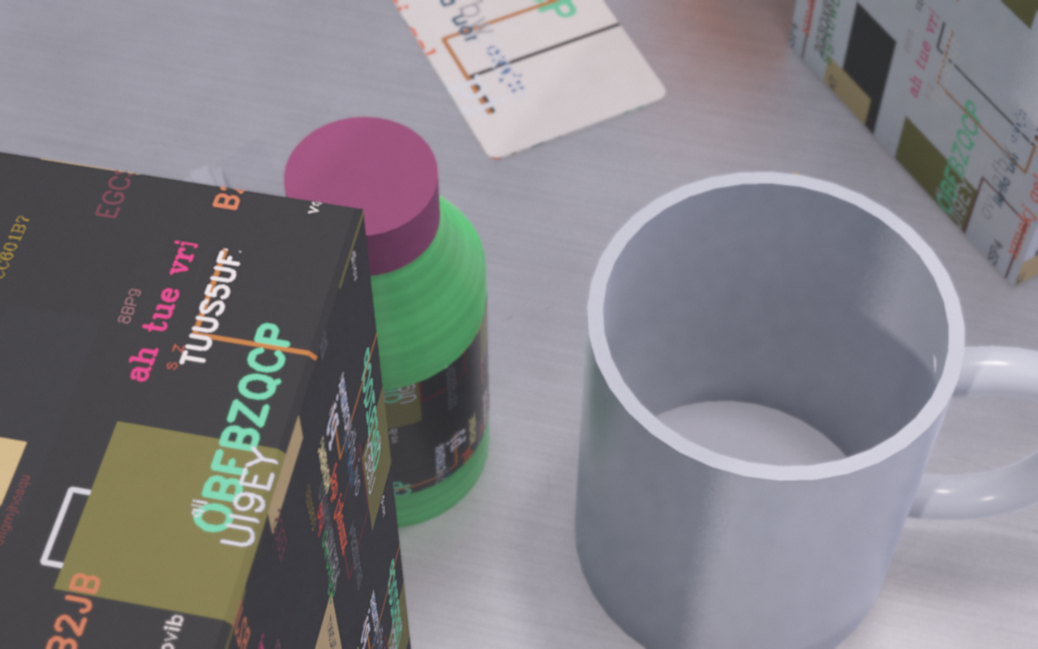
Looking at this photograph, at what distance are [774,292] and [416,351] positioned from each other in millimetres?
85

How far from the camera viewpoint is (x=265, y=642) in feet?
0.638

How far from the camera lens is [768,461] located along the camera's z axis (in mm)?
424

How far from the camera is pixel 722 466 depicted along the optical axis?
328 millimetres

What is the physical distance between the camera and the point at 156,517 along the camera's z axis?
0.605 feet

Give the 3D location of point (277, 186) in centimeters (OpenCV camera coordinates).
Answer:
(-6.4, -3.7, 47.6)

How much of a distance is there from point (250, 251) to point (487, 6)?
32.1 cm

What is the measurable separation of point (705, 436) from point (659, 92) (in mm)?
113

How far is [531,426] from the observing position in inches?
17.08

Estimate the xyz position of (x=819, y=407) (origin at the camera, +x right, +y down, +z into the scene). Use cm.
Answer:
(7.0, 1.9, 42.1)

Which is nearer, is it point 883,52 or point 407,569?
point 407,569

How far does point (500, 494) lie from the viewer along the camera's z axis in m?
0.423

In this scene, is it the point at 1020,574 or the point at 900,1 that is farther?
the point at 900,1

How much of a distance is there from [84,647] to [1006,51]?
0.302 m

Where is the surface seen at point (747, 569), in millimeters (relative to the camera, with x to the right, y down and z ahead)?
(45, 48, 355)

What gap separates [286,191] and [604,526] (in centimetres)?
9.7

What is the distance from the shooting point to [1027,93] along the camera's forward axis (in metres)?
0.417

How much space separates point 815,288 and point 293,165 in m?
0.117

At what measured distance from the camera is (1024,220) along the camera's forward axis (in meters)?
0.440

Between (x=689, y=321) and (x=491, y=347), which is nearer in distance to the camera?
(x=689, y=321)

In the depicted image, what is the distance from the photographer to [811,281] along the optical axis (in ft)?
1.274
